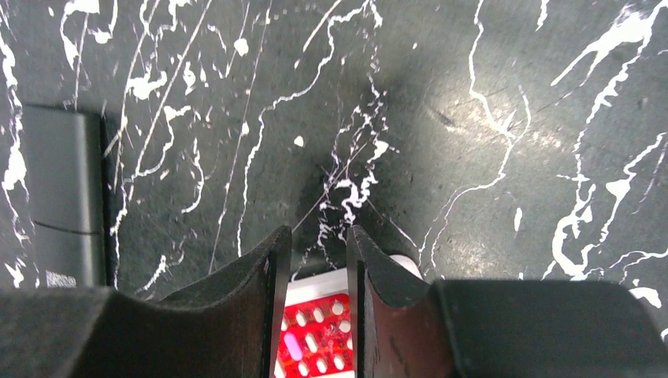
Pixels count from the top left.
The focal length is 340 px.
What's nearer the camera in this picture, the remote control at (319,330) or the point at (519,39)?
point at (519,39)

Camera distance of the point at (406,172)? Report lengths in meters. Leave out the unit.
0.152

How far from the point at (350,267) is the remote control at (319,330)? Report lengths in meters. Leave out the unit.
0.037

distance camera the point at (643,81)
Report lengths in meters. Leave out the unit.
0.127

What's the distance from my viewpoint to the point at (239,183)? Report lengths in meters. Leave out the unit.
0.168

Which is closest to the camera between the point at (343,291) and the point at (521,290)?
point at (521,290)

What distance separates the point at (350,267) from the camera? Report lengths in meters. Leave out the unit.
0.148

